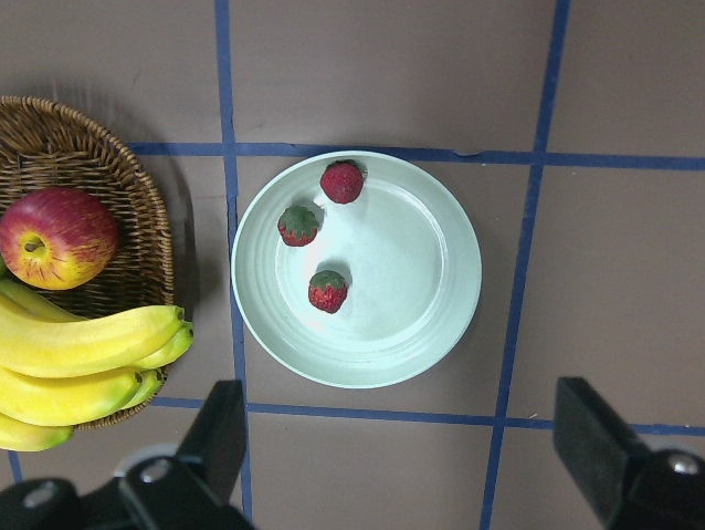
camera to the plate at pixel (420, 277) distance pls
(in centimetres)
Approximately 42.0cm.
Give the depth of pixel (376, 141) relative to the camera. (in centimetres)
39.3cm from the camera.
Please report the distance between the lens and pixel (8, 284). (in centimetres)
Roughly 38.7cm.
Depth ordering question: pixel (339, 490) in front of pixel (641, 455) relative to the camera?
no
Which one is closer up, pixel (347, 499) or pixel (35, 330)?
Pixel (35, 330) is in front.
